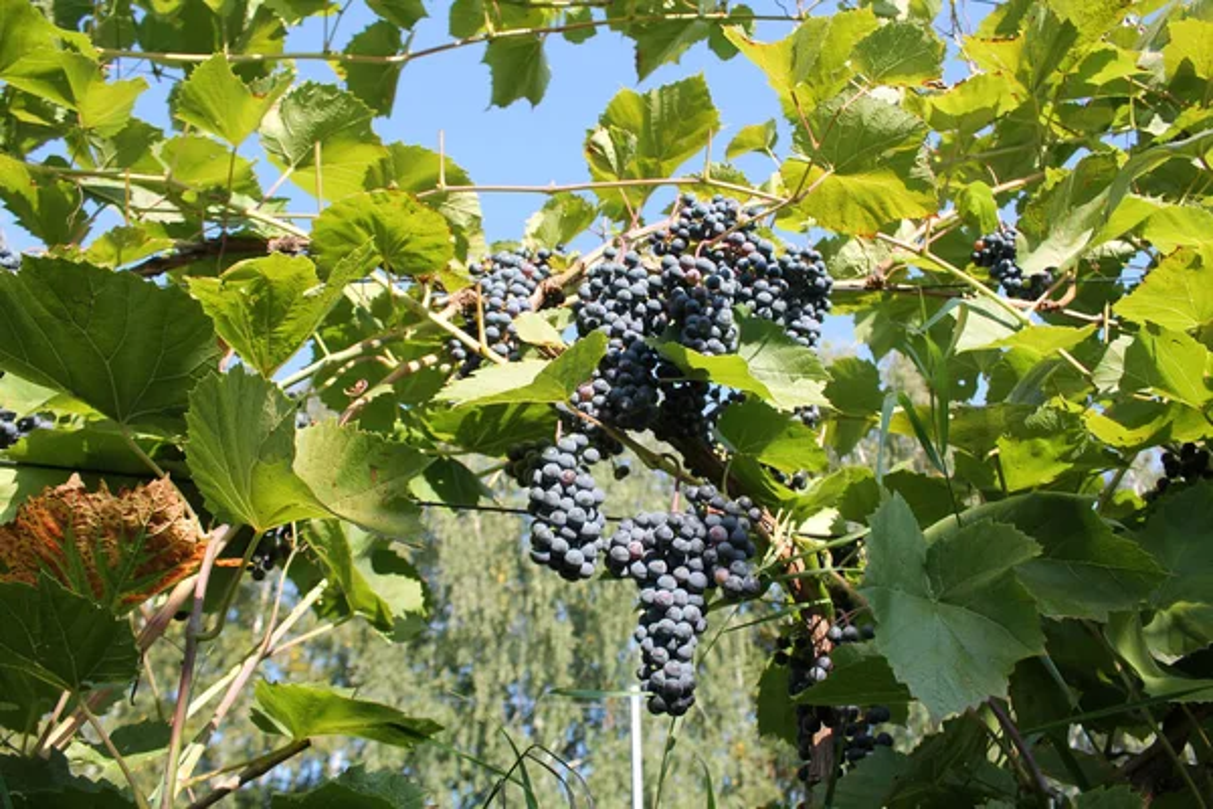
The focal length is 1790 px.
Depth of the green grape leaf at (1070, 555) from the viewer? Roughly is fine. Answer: 1.01 metres
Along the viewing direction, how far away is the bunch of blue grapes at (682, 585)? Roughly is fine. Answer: 1.03 metres
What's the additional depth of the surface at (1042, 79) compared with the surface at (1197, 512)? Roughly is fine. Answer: 0.31 metres
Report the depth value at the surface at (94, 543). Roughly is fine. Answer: 1.00 metres
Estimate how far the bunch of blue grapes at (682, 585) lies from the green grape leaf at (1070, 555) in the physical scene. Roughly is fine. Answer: 0.22 metres
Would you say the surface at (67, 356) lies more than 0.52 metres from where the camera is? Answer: yes
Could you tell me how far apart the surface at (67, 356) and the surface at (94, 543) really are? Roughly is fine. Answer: 0.11 metres
